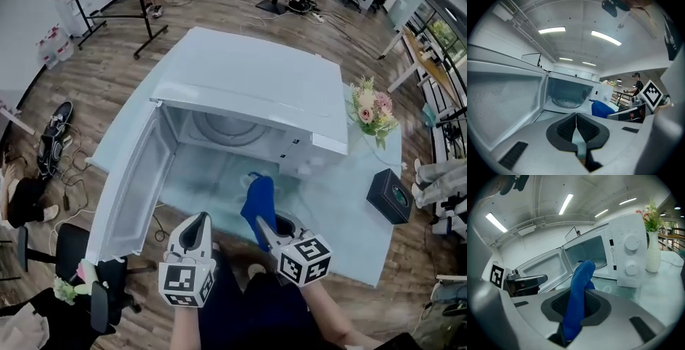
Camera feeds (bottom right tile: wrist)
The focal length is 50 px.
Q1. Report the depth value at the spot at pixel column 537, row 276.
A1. 5.6 in

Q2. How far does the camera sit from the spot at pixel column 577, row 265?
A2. 18.5 in

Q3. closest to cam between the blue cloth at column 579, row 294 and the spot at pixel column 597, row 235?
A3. the blue cloth at column 579, row 294

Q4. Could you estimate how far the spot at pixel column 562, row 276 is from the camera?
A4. 15.3 in

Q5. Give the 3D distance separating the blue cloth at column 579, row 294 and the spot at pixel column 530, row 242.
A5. 154.3 in

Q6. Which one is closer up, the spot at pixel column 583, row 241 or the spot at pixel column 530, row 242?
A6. the spot at pixel column 583, row 241

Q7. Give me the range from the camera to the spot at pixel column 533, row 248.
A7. 101.0 in

